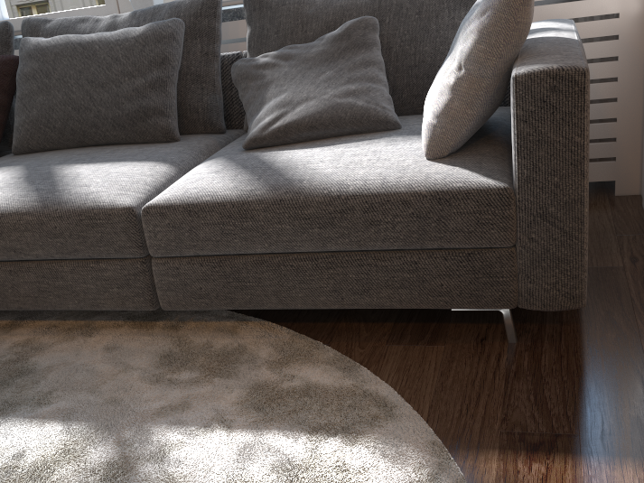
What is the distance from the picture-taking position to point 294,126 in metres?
2.36

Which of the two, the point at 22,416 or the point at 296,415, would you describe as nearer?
the point at 296,415

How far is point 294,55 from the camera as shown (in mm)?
2574

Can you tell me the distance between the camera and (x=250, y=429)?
5.61 feet

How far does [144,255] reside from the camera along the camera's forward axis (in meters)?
2.14

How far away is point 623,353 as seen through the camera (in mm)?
1875

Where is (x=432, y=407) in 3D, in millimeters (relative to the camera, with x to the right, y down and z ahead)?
(240, 362, 1739)

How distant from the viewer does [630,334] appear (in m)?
1.96

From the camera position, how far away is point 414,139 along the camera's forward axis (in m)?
2.24

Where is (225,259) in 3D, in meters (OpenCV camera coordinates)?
(-0.25, 0.05, 2.08)

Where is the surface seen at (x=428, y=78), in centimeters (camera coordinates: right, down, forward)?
(33, -51, 256)

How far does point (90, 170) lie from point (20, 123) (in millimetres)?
575

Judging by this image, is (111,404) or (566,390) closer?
(566,390)

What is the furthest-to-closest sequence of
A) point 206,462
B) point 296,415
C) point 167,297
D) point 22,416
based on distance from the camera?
point 167,297, point 22,416, point 296,415, point 206,462

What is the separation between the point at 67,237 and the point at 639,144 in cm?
198

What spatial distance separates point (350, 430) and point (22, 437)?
77cm

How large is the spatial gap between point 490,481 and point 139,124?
1.75m

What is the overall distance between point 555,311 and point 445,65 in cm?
70

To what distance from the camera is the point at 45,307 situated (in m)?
2.27

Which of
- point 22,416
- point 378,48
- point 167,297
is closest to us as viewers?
point 22,416

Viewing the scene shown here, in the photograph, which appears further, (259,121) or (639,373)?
(259,121)

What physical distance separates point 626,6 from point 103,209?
184cm

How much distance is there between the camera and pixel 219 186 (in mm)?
2099
